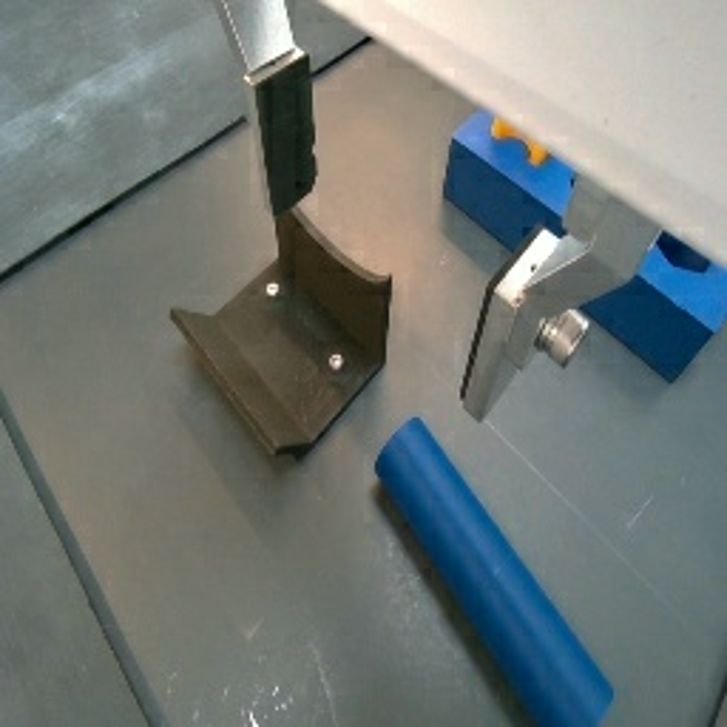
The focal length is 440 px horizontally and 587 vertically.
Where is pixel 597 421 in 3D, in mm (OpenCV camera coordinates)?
(178, 32, 324)

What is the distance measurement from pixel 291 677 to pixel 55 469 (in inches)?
7.76

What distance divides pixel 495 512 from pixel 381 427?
89 millimetres

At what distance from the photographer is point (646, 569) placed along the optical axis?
0.279 m

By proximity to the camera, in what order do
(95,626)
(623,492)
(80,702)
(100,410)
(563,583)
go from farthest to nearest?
(100,410) > (623,492) > (563,583) > (95,626) > (80,702)

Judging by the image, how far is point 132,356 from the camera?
347 millimetres

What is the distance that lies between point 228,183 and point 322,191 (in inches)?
3.66

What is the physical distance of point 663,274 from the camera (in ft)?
1.046

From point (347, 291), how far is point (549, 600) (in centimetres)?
19.4

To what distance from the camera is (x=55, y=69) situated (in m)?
0.391

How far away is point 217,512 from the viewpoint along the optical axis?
0.294 meters

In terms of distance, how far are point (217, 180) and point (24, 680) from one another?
336 millimetres

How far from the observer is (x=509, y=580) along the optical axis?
0.244 metres

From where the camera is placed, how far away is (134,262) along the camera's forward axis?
389 mm

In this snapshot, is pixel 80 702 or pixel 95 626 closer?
pixel 80 702

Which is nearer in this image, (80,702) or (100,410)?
(80,702)

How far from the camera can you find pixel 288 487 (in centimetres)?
30.2

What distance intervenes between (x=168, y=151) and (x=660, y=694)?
501 millimetres

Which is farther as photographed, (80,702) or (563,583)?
(563,583)

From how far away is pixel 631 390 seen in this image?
33.5 centimetres

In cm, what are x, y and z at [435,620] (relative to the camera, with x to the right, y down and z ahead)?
(4.8, 11.6, 26.6)

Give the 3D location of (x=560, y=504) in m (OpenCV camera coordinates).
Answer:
(0.139, 0.071, 0.297)

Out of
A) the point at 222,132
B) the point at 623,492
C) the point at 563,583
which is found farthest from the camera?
the point at 222,132
